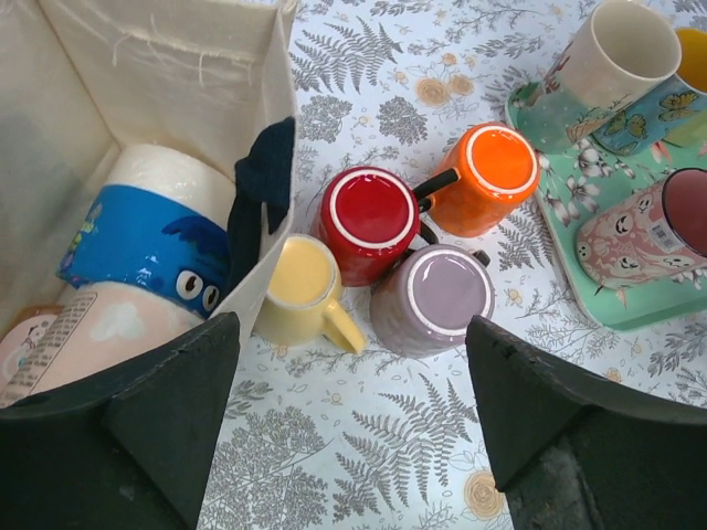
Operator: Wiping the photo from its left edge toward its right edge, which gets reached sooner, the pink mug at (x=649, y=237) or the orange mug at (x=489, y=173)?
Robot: The orange mug
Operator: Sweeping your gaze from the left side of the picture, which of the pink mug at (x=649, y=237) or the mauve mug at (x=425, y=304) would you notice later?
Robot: The pink mug
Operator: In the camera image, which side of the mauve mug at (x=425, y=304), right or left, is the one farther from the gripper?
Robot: Right
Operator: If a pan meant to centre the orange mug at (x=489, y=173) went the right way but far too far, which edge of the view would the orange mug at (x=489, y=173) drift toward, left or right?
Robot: Left
